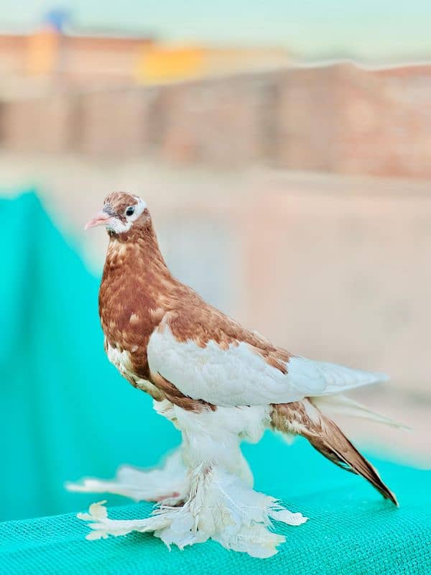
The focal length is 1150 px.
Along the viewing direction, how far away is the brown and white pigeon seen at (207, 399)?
96.6 cm
